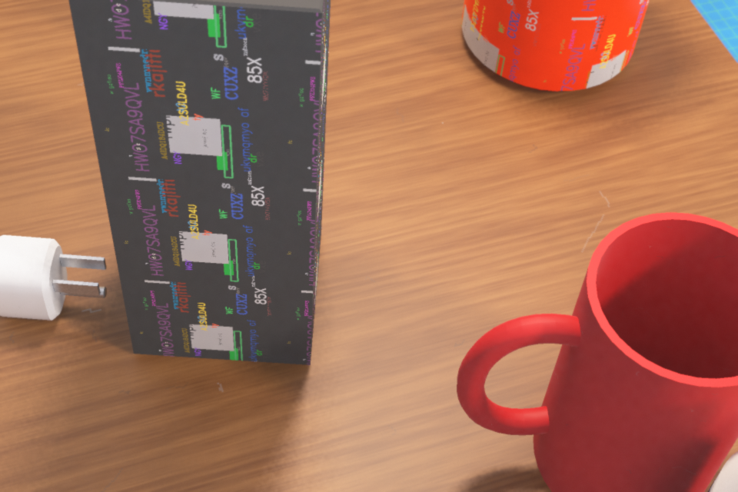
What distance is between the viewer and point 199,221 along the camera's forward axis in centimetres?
41.1

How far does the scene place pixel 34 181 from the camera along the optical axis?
53.3 centimetres

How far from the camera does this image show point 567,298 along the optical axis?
51.0 centimetres

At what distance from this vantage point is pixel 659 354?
464mm

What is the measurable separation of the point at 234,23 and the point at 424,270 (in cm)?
20.1

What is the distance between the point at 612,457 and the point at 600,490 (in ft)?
0.080

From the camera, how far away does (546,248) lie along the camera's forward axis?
1.727 ft

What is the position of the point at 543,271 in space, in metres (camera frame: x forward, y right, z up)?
(0.518, 0.076, -0.011)

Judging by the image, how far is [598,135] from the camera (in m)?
0.571

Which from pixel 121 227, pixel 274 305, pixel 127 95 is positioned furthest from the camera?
pixel 274 305

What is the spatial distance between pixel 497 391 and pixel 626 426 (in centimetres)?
9.4

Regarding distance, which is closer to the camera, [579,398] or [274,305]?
[579,398]

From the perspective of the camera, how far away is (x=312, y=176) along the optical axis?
390mm

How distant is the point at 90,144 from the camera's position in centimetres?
54.9

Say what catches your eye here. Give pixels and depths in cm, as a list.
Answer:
- plug (41, 277): 46.3 cm

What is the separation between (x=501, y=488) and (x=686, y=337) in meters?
0.090

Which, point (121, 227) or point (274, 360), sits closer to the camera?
point (121, 227)

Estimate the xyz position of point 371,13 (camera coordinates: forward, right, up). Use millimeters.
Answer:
(615, 1, 120)
